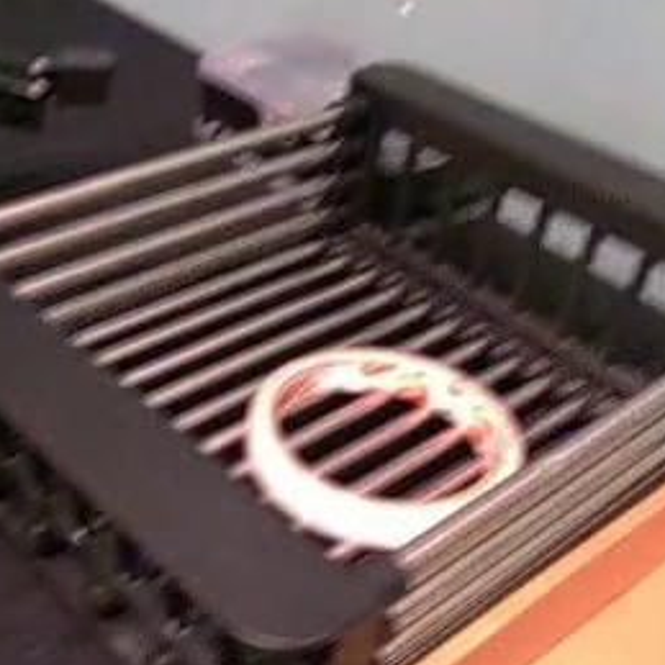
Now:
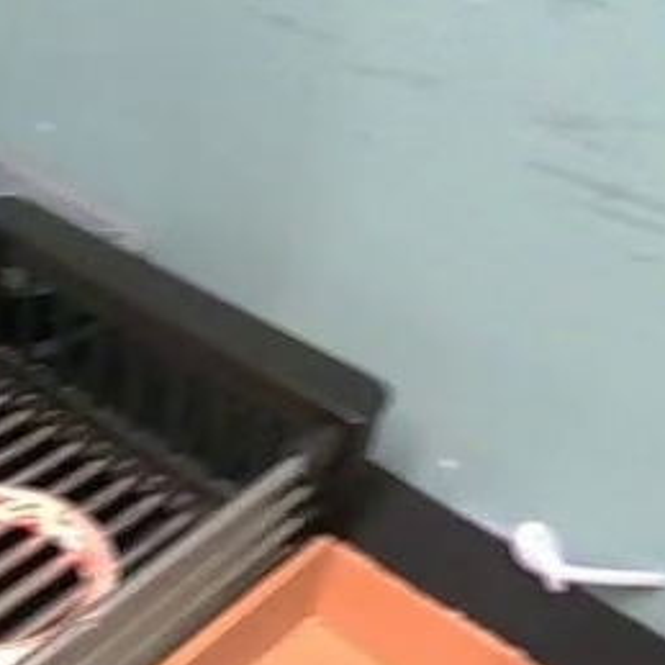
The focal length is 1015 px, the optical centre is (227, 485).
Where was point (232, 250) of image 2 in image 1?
[620, 131]
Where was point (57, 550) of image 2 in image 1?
[447, 424]
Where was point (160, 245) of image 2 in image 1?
hidden
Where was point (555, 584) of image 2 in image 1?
out of view
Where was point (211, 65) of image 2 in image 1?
out of view
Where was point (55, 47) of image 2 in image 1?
out of view
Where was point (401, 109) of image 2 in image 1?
out of view
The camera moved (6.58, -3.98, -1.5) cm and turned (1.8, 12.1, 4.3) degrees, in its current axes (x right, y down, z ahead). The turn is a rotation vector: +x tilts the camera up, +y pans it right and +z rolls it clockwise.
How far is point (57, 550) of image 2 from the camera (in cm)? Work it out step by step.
Same point in image 1: (447, 424)
Lens distortion: small
Without the rotation = (447, 424) rotated by (-1.8, -12.1, -4.3) degrees = (225, 449)
Parallax in x = 225 - 57 = 168 px
Pixels from centre = 225 - 227 = -2 px
Depth = (focal length * move right - pixels from centre * move ahead) / parallax = (1015 * 6.58 - (-2) * (-1.5)) / 168 = (6678.7 - 3) / 168 = 6675.7 / 168 = 39.7 cm
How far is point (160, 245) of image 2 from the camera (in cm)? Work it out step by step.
Same point in image 1: hidden, so can't triangulate
Depth: about 55.1 cm
